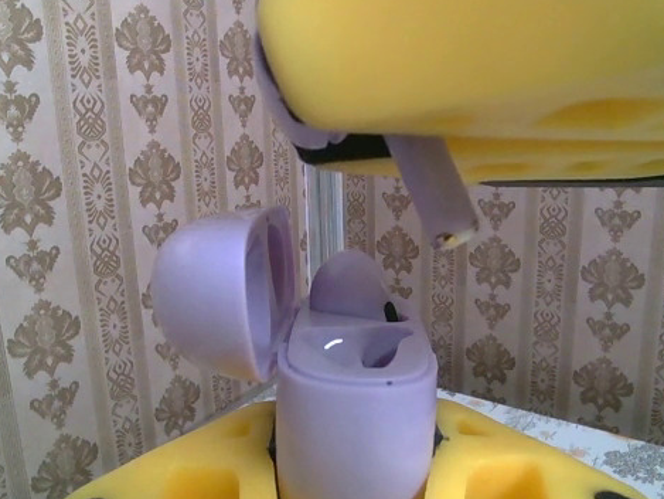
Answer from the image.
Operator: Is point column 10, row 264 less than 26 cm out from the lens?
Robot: No.
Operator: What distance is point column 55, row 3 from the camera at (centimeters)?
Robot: 47.9 cm.
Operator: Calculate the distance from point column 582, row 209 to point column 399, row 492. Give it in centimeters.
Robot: 64.3 cm.
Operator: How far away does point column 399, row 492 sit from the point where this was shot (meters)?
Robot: 0.070 m.
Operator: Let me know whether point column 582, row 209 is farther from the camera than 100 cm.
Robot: No.
